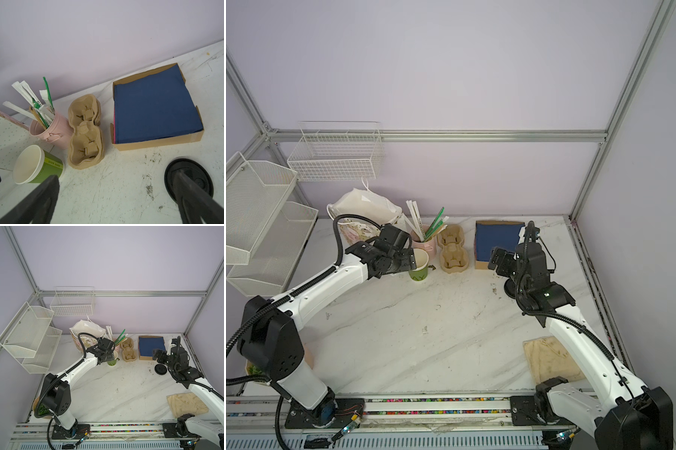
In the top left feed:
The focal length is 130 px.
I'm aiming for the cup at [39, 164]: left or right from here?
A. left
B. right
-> A
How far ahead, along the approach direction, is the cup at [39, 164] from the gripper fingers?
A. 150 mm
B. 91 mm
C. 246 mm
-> A
